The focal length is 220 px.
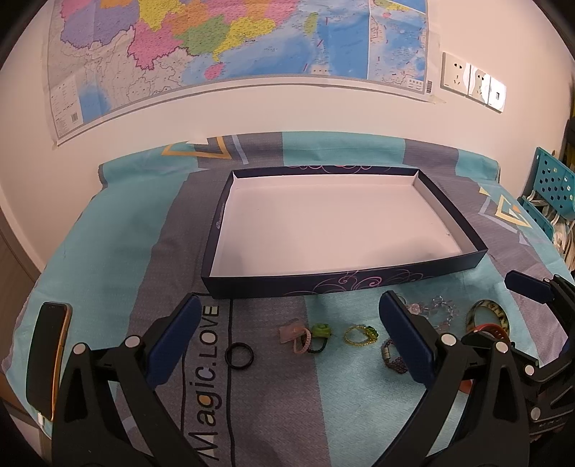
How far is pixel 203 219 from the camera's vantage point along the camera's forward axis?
0.855ft

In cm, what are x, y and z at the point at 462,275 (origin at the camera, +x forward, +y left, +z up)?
(18.9, -19.5, -4.9)

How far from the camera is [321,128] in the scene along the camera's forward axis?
387 millimetres

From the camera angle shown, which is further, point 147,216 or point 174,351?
point 147,216

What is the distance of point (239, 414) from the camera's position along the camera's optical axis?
0.110 meters

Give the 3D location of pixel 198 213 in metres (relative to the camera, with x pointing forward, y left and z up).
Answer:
(0.269, 0.117, 0.024)

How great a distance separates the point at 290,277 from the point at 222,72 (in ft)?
1.195

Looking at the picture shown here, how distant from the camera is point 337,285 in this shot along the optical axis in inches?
7.06

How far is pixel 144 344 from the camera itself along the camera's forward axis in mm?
62

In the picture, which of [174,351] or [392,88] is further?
[392,88]

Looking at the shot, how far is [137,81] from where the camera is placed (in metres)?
0.277

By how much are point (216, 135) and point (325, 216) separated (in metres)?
0.274

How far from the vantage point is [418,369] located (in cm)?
6.3

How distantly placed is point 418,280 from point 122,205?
44.1 cm

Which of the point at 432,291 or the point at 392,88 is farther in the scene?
the point at 392,88

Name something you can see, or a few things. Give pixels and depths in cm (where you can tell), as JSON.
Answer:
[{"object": "black ring", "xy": [240, 355]}, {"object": "phone", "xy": [47, 359]}, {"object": "teal perforated rack", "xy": [553, 187]}, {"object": "map", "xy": [216, 54], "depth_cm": 27.7}, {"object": "empty dark blue box lid", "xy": [223, 212], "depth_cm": 24.3}]

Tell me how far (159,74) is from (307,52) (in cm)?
27.6

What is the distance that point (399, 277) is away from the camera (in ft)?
0.593
